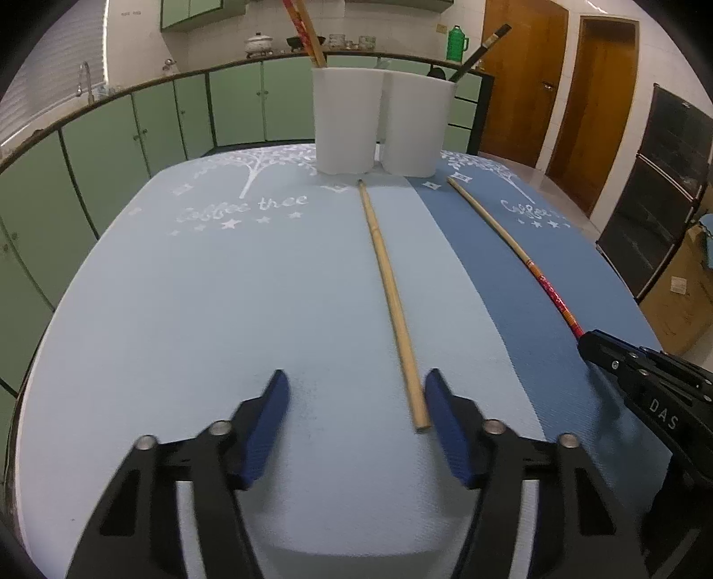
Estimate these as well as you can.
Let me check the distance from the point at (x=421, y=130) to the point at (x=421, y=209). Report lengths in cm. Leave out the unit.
10.0
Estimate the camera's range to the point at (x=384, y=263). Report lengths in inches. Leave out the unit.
6.8
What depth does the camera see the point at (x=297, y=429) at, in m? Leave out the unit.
0.109
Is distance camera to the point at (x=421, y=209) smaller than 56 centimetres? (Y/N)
Y
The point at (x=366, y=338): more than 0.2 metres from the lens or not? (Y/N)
N
